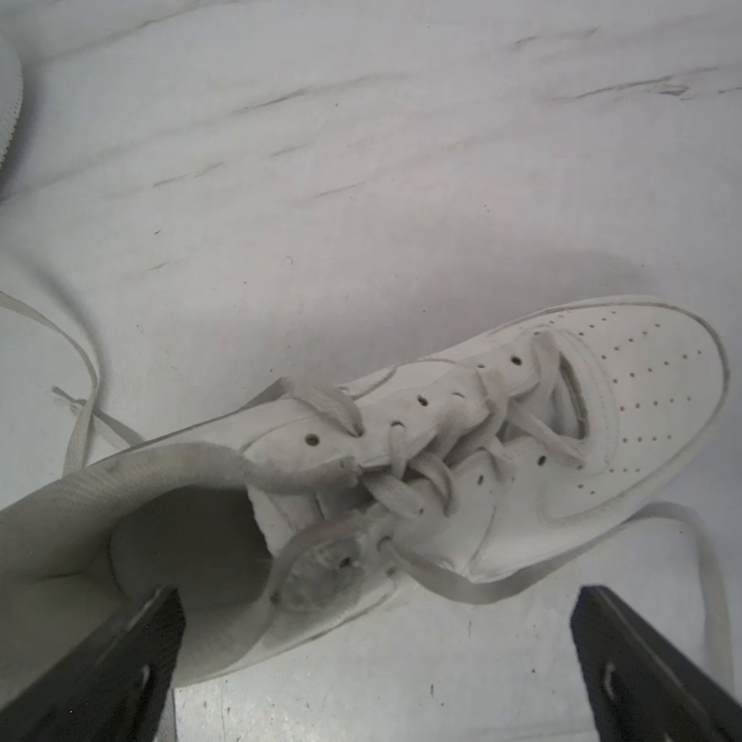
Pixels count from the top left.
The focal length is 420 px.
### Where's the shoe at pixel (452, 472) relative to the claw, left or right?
Right

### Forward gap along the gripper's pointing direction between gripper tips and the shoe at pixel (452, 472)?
About 4.4 centimeters

